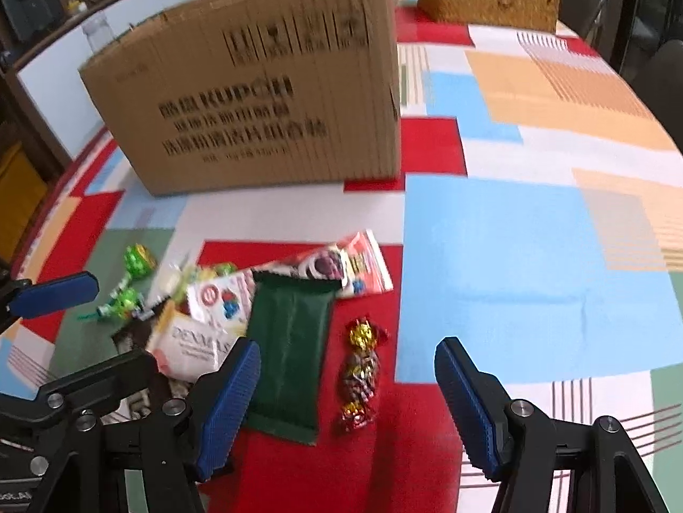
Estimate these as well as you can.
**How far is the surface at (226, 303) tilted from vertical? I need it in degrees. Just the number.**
76

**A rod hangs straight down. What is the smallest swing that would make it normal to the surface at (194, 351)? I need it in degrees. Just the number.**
14

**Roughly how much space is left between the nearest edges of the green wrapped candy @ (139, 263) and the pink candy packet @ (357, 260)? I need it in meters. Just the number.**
0.101

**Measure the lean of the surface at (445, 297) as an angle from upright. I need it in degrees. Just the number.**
90

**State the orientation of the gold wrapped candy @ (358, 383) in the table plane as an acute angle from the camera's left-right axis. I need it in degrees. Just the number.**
82

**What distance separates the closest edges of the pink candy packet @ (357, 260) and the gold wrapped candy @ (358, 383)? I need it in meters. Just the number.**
0.020

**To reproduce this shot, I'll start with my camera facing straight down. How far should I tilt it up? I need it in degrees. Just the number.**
34

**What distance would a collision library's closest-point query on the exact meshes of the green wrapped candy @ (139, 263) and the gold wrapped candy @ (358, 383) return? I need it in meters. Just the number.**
0.162

